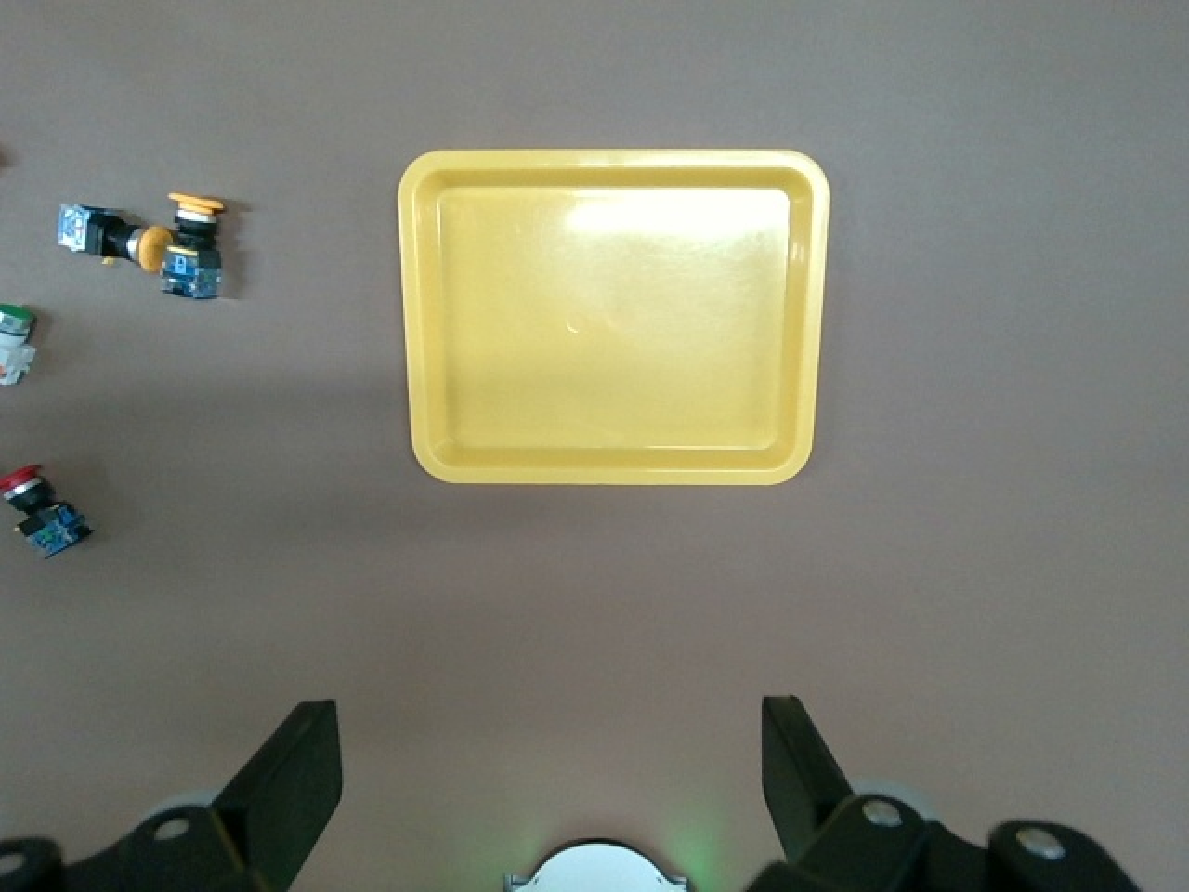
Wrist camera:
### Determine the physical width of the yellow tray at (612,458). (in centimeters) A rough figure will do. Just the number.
34

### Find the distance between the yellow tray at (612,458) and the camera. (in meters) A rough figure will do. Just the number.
0.62

